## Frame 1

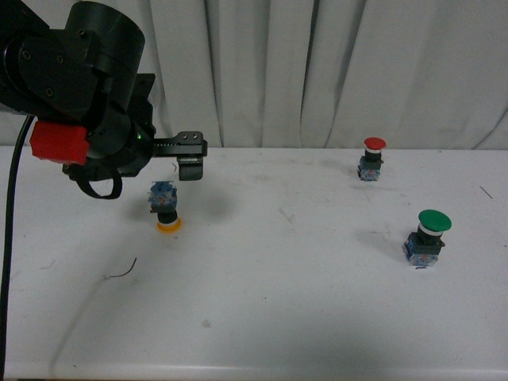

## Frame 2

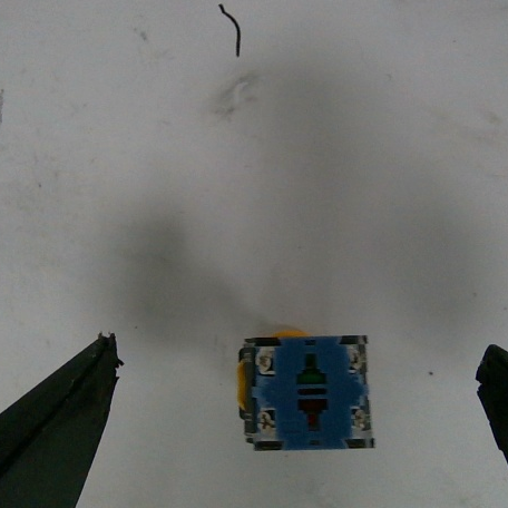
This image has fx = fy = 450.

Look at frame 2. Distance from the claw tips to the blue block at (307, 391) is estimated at 2.4 cm.
